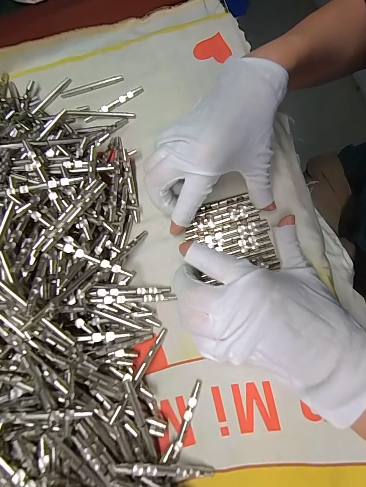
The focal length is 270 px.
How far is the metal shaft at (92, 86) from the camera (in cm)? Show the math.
Edge pixels: (60, 96), (123, 77)
Real size ~ 7.0 cm
Size in the image = sqrt((123 - 60)**2 + (96 - 77)**2) = 66 px
Depth = focal length * real size / size in the image = 270 * 7.0 / 66 = 28.6 cm
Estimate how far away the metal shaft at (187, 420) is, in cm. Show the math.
Edge pixels: (201, 379), (172, 460)
Real size ~ 6.6 cm
Size in the image = sqrt((201 - 172)**2 + (460 - 379)**2) = 86 px
Depth = focal length * real size / size in the image = 270 * 6.6 / 86 = 20.7 cm
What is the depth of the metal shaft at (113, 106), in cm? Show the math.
Edge pixels: (84, 121), (143, 88)
Real size ~ 7.0 cm
Size in the image = sqrt((143 - 84)**2 + (121 - 88)**2) = 68 px
Depth = focal length * real size / size in the image = 270 * 7.0 / 68 = 27.8 cm
